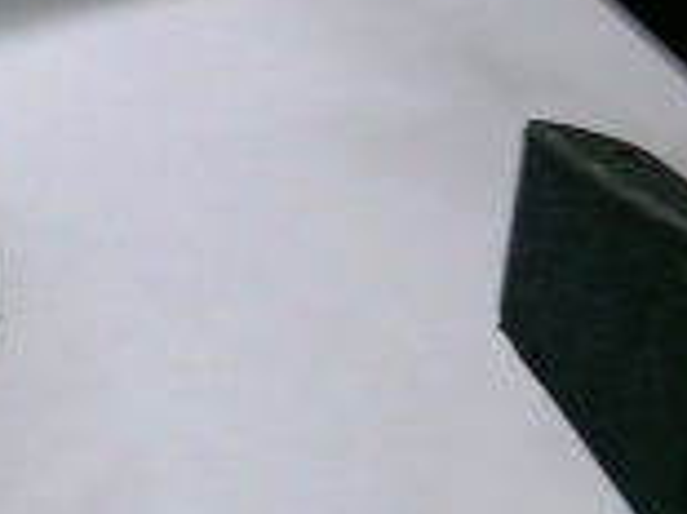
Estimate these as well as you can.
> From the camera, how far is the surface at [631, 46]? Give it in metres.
0.512 m.
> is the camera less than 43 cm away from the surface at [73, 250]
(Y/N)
Y.
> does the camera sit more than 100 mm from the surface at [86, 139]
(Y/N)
Y.
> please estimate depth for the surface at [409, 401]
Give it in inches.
10.4 in.
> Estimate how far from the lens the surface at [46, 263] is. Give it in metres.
0.222 m.
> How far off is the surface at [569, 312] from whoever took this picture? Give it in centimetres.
10.7 cm.
